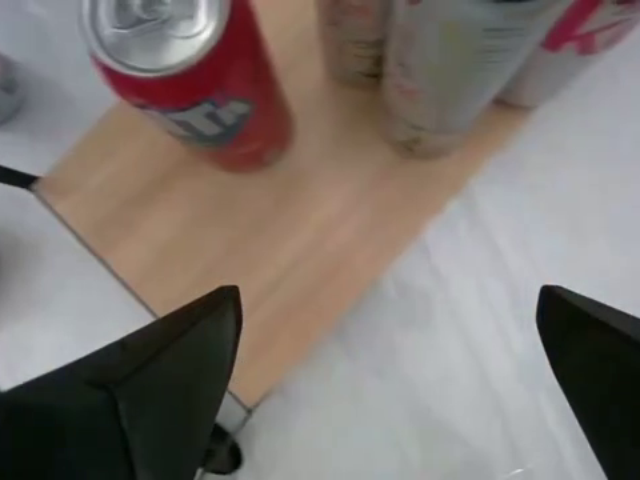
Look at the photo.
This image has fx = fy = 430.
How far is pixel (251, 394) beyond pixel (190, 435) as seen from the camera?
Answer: Approximately 0.175 m.
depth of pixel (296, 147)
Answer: Approximately 0.267 m.
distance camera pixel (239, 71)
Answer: The camera is 0.169 m from pixel (239, 71).
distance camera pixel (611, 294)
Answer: Pixel (611, 294) sits about 0.287 m away.
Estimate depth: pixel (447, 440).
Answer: Looks like 0.290 m.
